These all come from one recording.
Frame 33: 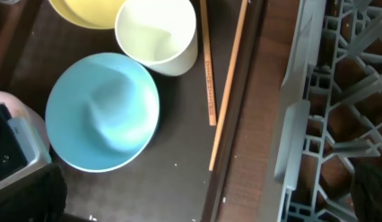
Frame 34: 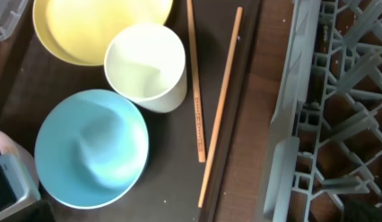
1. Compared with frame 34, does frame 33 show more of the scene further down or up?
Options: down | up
down
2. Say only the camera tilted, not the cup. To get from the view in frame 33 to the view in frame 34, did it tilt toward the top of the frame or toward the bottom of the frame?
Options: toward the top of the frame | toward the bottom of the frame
toward the top of the frame
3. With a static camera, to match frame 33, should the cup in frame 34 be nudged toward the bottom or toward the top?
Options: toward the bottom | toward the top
toward the top
